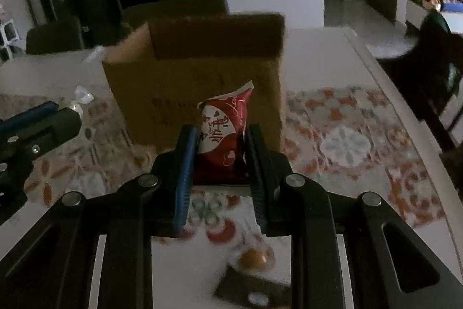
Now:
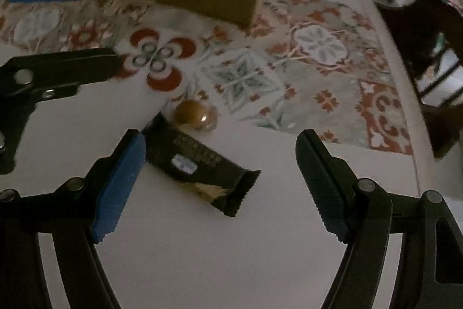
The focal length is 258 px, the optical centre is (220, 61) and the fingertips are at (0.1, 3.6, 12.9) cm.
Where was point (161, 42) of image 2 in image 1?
[207, 197]
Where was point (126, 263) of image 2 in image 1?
out of view
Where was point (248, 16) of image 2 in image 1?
[277, 145]
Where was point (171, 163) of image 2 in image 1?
[249, 300]
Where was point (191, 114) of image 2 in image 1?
[253, 259]
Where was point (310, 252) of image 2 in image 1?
out of view
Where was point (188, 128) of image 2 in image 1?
[254, 271]
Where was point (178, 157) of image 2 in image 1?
[253, 294]
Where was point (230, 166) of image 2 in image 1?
[294, 290]
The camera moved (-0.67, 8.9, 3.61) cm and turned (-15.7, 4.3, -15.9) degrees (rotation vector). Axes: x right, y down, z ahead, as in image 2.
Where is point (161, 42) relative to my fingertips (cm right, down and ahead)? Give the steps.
In image 1: (207, 197)
Lens distortion: too large to triangulate
Depth by eye ≈ 27.6 cm
Right of the camera ≈ -6.5 cm
Down from the camera ≈ -2.1 cm
Offset = (right, down, depth) - fingertips = (-6.5, -2.1, 27.6) - (0.1, 3.6, 12.9) = (-6.6, -5.7, 14.7) cm
If I closed now, would that point be between the fingertips? no
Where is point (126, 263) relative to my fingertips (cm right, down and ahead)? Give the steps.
In image 1: out of view, so can't triangulate
Depth by eye ≈ 11.9 cm
Right of the camera ≈ -6.0 cm
Down from the camera ≈ 12.9 cm
Offset = (right, down, depth) - fingertips = (-6.0, 12.9, 11.9) - (0.1, 3.6, 12.9) = (-6.1, 9.3, -1.0) cm
If I closed now, would that point be between the fingertips? no
